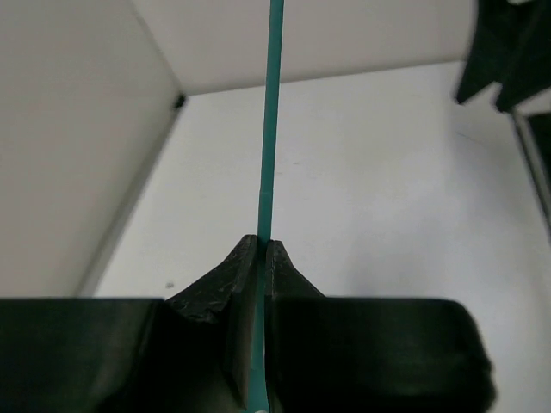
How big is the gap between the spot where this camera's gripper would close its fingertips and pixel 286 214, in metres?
0.431

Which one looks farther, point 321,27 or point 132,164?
point 132,164

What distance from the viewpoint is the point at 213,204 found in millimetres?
640

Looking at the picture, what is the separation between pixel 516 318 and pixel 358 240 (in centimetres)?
21.5

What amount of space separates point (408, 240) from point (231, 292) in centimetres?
45.7

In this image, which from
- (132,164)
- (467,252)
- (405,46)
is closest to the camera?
(467,252)

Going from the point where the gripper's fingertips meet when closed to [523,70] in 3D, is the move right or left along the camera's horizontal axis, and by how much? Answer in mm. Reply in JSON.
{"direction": "right", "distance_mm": 185}

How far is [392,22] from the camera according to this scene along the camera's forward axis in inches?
26.21

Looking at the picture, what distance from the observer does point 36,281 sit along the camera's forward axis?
541 millimetres

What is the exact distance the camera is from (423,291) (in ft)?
1.466

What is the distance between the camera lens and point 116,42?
0.702m

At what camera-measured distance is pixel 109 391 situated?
1.14 inches

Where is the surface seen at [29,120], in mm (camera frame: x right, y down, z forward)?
(-387, -140, 527)

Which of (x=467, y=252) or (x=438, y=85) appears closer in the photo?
(x=467, y=252)

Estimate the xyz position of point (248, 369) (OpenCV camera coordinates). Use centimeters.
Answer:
(-0.8, 5.0, 10.4)

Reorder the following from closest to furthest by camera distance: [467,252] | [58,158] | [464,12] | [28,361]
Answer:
[28,361] → [467,252] → [58,158] → [464,12]

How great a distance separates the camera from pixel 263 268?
5.31 inches

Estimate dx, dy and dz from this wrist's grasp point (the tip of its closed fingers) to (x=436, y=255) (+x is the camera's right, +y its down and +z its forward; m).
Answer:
(0.230, 0.048, 0.320)

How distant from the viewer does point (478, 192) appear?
20.03 inches

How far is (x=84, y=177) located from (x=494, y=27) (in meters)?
0.655

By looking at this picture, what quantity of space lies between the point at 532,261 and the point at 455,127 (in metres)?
0.266

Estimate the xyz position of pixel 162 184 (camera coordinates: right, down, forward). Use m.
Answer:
(-0.239, -0.053, 0.714)

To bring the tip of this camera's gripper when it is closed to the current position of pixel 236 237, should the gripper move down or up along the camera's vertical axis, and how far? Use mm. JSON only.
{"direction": "down", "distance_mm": 32}

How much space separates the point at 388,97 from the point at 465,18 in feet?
0.642

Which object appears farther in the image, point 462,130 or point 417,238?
point 462,130

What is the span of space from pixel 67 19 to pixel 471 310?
785mm

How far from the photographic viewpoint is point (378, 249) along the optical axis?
1.635 feet
